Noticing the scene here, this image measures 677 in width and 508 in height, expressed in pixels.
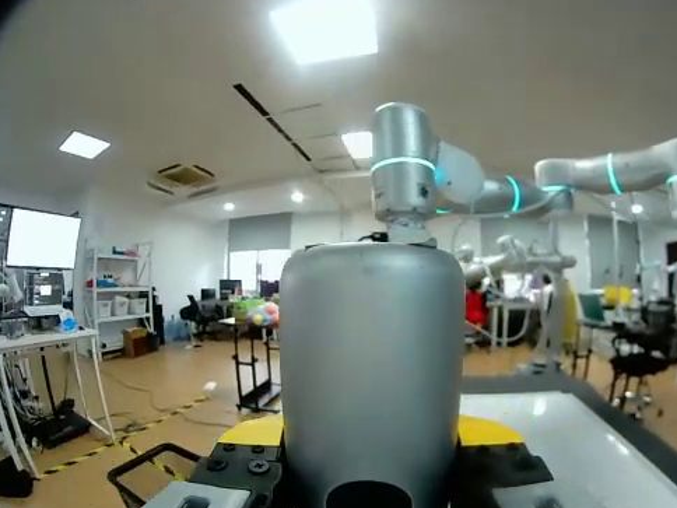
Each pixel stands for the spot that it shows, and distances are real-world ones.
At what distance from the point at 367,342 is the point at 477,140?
347.0 cm

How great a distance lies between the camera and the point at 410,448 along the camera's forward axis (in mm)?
62

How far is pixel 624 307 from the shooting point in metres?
2.743

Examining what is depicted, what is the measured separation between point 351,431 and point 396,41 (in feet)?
7.281

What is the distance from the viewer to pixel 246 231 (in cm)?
563.0

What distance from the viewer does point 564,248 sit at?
410.7 cm

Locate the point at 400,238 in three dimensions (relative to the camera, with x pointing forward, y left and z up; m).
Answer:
(0.405, -0.086, 0.022)

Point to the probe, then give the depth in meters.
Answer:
[369,350], 0.066 meters

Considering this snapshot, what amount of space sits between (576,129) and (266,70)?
9.727 feet

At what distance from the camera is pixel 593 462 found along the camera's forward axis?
0.201 meters

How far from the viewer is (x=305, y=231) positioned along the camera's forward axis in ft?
17.753

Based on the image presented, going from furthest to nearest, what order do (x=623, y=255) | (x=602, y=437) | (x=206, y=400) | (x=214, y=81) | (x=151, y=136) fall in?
(x=623, y=255) → (x=151, y=136) → (x=206, y=400) → (x=214, y=81) → (x=602, y=437)

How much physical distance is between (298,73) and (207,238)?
435.7cm

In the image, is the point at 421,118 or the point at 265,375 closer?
the point at 421,118

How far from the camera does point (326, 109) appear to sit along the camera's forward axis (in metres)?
2.584

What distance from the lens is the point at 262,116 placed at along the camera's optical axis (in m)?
2.641

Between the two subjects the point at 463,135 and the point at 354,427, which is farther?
the point at 463,135

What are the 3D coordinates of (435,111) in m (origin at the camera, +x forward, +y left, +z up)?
(2.479, -0.867, 1.384)

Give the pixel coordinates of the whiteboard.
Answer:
(621, 483)
